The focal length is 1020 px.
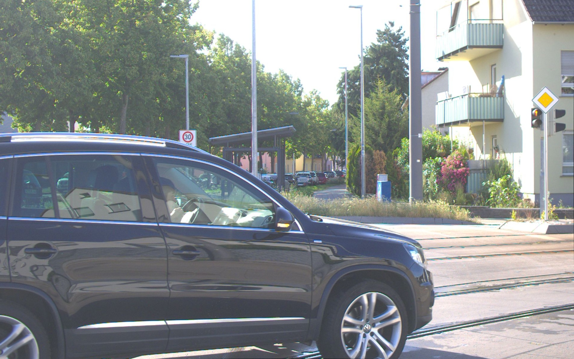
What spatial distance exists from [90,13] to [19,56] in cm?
736

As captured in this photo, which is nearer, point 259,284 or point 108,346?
point 108,346

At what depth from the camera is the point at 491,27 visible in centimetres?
3830

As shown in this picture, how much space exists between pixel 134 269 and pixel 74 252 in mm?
392

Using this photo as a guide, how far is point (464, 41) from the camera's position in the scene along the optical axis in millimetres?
39856

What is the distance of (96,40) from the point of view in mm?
49938

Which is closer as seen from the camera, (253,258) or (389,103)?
(253,258)

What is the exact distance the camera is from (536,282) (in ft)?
41.9

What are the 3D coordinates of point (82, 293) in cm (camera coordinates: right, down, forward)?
(-122, 70, 617)

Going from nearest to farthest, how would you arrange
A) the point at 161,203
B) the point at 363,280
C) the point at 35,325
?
the point at 35,325
the point at 363,280
the point at 161,203

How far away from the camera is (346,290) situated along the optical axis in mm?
7076

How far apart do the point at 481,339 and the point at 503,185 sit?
26987mm

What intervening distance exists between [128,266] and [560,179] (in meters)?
30.9

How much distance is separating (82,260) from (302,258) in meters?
1.57

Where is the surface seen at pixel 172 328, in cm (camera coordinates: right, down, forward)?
(-71, 95, 644)

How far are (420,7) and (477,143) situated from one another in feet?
28.5

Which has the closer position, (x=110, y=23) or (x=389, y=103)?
(x=110, y=23)

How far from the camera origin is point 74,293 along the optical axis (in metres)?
6.15

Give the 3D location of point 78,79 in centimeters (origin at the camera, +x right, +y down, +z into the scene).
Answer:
(-1012, -470, 5009)

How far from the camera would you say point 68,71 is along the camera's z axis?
154ft

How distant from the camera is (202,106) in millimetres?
61771

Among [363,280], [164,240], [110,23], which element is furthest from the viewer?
[110,23]

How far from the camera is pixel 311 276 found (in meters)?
6.90
